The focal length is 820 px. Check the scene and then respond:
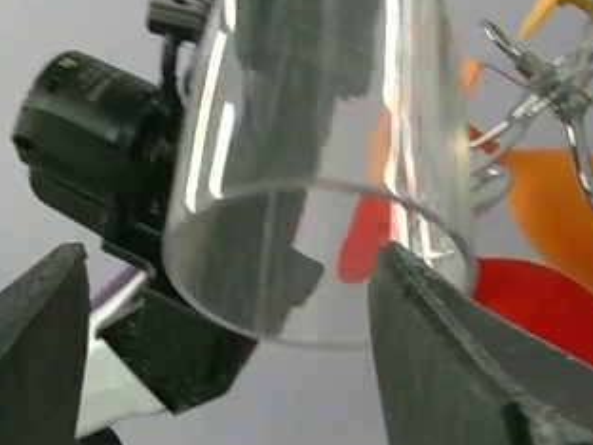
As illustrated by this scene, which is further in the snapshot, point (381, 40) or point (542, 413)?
point (381, 40)

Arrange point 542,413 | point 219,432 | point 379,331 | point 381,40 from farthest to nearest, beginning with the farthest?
point 219,432 → point 381,40 → point 379,331 → point 542,413

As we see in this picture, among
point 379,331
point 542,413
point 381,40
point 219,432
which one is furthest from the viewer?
point 219,432

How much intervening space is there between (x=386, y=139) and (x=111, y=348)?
268 millimetres

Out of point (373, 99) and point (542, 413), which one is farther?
point (373, 99)

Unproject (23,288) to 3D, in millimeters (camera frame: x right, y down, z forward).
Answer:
(-39, 9, 116)

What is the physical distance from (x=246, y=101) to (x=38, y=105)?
19.5 centimetres

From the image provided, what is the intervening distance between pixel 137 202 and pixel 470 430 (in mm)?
267

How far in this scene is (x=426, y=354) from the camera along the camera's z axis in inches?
4.21

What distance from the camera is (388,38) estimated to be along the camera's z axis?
6.69 inches

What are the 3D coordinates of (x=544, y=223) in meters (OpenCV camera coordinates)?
(0.153, 0.000, 0.524)

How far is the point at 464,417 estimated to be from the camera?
9.1 cm

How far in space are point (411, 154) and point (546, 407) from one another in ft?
0.274

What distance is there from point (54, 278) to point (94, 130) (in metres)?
0.215

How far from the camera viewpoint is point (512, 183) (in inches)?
20.82

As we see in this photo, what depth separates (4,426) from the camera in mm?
93

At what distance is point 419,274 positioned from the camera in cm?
12.6

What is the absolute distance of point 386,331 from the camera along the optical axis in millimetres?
134

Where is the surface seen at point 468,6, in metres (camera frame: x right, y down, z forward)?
(0.170, -0.215, 0.819)

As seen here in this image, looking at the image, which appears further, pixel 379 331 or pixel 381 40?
pixel 381 40

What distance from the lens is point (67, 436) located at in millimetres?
127

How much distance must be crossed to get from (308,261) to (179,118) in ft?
0.576

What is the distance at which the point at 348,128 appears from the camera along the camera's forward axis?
15.6 centimetres
